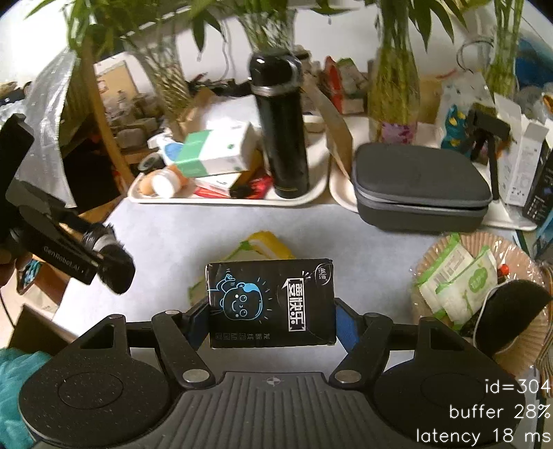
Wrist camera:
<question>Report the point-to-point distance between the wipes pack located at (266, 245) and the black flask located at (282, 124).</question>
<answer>6.5 inches.</answer>
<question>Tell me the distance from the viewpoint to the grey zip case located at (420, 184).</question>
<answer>11.7 inches.</answer>
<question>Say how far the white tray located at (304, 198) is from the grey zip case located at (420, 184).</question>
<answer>7.2 inches.</answer>
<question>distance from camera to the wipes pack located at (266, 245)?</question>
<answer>13.4 inches.</answer>
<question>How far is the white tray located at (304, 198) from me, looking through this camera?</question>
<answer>16.1 inches.</answer>
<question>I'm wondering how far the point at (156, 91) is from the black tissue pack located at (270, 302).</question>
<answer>22.7 inches.</answer>
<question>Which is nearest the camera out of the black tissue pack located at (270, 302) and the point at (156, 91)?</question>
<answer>The black tissue pack located at (270, 302).</answer>
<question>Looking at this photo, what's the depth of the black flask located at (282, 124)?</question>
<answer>12.9 inches.</answer>
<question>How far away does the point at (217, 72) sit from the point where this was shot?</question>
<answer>35.9 inches.</answer>
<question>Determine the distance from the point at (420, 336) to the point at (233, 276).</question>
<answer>3.6 inches.</answer>
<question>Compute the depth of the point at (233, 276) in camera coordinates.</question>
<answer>5.1 inches.</answer>
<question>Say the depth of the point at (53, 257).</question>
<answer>6.1 inches.</answer>
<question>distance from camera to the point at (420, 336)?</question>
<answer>2.8 inches.</answer>
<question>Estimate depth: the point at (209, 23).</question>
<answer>14.9 inches.</answer>
